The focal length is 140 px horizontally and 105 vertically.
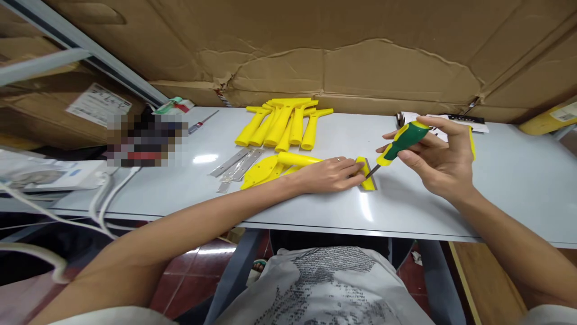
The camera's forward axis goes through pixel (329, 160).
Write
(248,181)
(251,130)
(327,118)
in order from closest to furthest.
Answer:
(248,181), (251,130), (327,118)

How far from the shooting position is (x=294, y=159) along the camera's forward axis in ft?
0.876

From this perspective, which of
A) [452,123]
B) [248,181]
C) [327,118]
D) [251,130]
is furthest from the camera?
[327,118]

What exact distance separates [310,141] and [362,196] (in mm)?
189

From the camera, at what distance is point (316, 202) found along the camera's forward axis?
0.874 feet

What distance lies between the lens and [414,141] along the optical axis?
0.566 ft

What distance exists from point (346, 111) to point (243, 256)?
573mm

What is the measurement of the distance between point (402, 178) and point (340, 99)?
308 millimetres

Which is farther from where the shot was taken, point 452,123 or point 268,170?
point 268,170

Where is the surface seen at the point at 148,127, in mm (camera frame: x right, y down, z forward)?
(-538, -132, 430)

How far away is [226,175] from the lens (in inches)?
11.84

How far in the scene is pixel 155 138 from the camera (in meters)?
0.342

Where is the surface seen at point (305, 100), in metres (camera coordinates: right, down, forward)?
(-0.064, -0.206, 0.370)

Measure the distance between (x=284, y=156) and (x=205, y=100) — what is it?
0.380 metres

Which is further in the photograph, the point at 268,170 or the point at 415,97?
the point at 415,97

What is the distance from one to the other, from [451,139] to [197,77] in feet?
1.872

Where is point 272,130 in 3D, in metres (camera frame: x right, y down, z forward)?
(-0.131, -0.090, 0.325)

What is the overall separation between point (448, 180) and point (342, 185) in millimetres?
132

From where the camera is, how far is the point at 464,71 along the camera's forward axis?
309mm

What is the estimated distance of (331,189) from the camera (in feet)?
0.737

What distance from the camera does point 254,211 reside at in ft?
0.793

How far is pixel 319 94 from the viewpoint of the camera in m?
0.380
